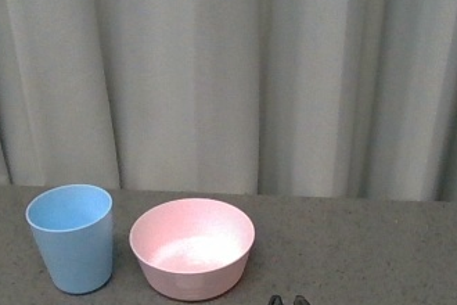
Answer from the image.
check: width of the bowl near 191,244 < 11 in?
Yep
